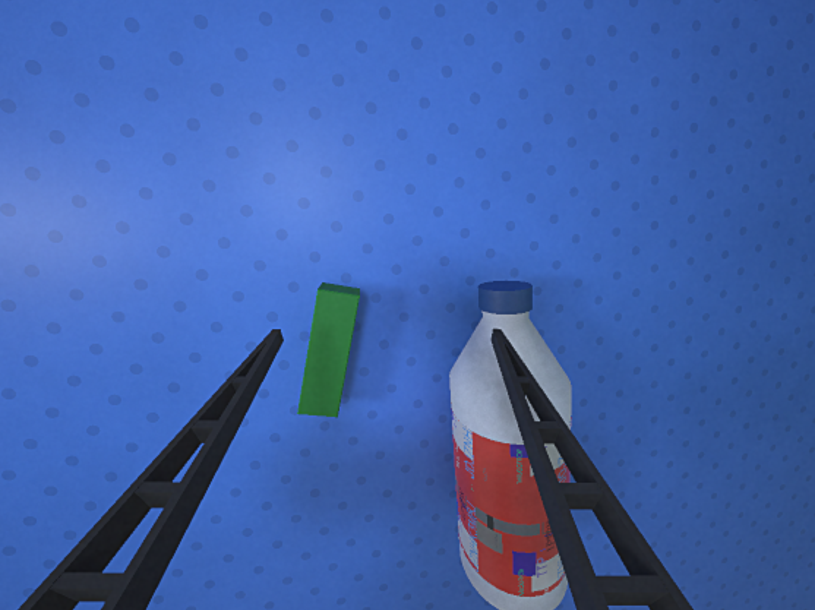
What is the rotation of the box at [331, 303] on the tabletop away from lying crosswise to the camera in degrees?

79

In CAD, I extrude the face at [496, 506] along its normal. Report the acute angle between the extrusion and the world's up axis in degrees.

38

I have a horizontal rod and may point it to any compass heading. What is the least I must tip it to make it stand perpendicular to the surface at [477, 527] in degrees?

31

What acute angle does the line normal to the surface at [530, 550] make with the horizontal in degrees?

80

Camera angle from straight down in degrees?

17

